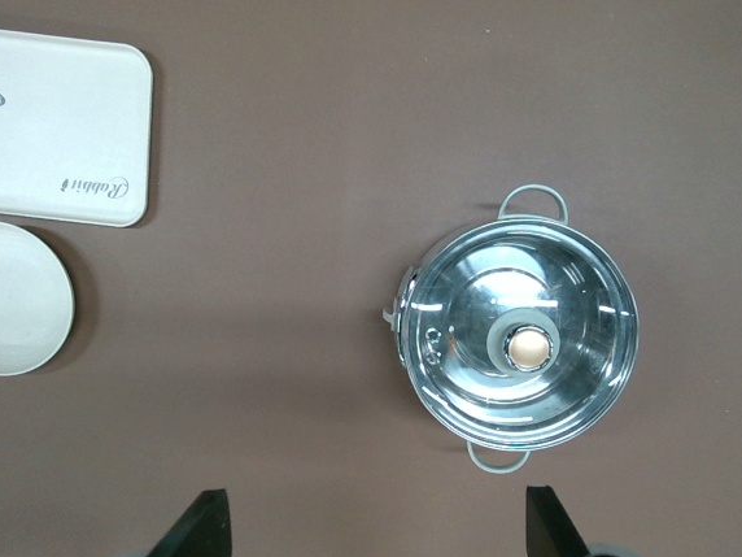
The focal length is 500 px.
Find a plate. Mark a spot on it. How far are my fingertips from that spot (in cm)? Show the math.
Where the fingertips would meet: pixel (378, 496), depth ≈ 16.4 cm
Plate: pixel (26, 299), depth ≈ 65.1 cm
Ahead = object depth - fingertip depth = 65.1 - 16.4 = 48.7 cm
Right of the fingertips ≈ -49.4 cm
Down from the fingertips ≈ -7.9 cm
Total distance = √(ahead² + right² + down²) = √(48.7² + (-49.4)² + (-7.9)²) = 69.8 cm
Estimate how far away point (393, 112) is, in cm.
61.7
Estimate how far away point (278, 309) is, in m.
0.653
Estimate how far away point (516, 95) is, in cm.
61.0
